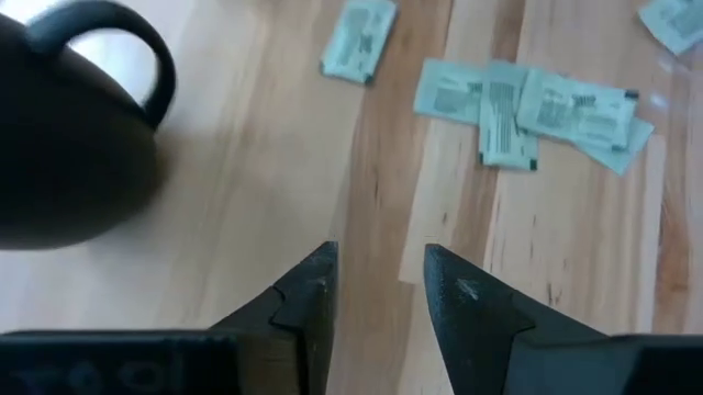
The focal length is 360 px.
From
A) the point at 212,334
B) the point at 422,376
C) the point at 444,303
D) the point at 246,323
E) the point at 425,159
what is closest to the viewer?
the point at 212,334

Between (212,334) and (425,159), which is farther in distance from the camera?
(425,159)

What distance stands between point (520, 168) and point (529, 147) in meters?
0.01

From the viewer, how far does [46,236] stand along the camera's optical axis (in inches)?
6.45

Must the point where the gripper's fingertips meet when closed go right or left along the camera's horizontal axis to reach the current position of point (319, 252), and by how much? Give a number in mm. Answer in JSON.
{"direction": "left", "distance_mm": 20}

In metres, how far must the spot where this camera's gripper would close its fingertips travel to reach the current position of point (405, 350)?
0.10

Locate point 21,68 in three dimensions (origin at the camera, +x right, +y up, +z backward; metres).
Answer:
(-0.128, 0.051, -0.136)

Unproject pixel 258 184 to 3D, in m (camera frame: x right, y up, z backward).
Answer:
(-0.058, 0.010, -0.217)

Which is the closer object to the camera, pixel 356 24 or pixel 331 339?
pixel 331 339

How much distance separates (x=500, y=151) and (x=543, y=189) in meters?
0.03

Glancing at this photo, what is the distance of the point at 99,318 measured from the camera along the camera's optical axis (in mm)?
209

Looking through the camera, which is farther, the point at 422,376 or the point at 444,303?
the point at 422,376

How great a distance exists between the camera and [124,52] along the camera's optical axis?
0.25 m

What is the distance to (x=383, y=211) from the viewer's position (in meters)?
0.21

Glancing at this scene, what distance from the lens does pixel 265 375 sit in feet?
0.15

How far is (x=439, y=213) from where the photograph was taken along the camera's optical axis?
0.663 ft

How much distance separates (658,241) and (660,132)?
6.3cm

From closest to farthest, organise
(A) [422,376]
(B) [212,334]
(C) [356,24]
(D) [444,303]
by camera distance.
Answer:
(B) [212,334]
(D) [444,303]
(A) [422,376]
(C) [356,24]

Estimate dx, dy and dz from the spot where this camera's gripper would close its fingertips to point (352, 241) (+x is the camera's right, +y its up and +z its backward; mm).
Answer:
(-11, -4, -94)

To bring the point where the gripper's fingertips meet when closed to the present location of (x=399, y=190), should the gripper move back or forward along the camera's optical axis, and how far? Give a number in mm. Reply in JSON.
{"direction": "forward", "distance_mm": 98}

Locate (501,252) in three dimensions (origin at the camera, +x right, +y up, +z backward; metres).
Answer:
(0.081, -0.028, -0.194)

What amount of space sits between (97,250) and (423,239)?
199 millimetres

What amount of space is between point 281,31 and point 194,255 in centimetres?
15.6

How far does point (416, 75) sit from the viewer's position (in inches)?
8.70

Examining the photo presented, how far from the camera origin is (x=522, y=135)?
0.20m

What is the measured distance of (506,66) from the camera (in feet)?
0.69

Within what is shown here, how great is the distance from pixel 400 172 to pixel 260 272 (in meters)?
0.10
